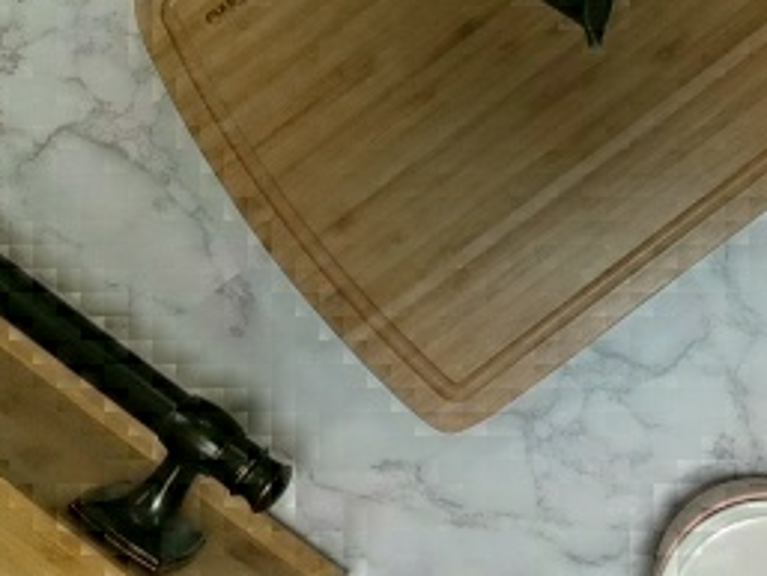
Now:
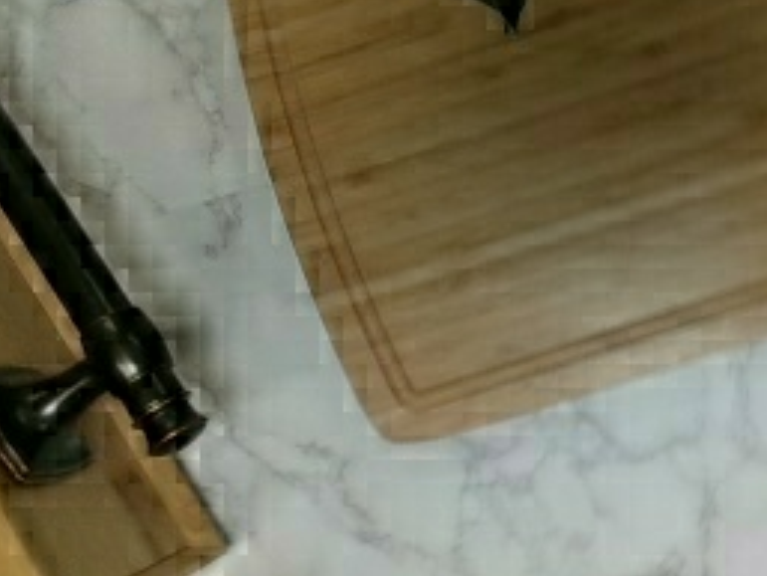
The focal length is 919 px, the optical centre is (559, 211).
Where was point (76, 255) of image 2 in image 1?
[130, 369]
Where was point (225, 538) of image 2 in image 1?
[342, 569]
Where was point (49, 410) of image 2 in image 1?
[156, 505]
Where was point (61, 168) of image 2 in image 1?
[82, 307]
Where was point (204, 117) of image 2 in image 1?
[189, 217]
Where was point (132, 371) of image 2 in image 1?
[213, 449]
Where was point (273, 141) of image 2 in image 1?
[256, 217]
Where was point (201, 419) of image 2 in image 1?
[286, 467]
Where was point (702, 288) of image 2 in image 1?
[668, 211]
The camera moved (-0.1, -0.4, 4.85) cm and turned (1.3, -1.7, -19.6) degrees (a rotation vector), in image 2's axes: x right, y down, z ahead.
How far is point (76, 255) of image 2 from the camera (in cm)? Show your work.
Same point in image 1: (130, 369)
Lens distortion: small
Without the rotation = (130, 369) rotated by (-1.3, 1.7, 19.6) degrees = (130, 241)
Parallax in x = 130 - 76 = 54 px
Pixels from centre = 130 - 559 = -429 px
Depth = (focal length · move right - pixels from centre · move ahead) / parallax = (919 · (-0.1) - (-429) · 4.85) / 54 = (-91.9 - (-2080.65)) / 54 = 1988.75 / 54 = 36.8 cm
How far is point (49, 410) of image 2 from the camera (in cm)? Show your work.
Same point in image 1: (156, 505)
Lens distortion: small
Without the rotation = (156, 505) rotated by (-1.3, 1.7, 19.6) degrees = (108, 377)
Parallax in x = 108 - 49 = 59 px
Pixels from centre = 108 - 559 = -451 px
Depth = (focal length · move right - pixels from centre · move ahead) / parallax = (919 · (-0.1) - (-451) · 4.85) / 59 = (-91.9 - (-2187.35)) / 59 = 2095.45 / 59 = 35.5 cm
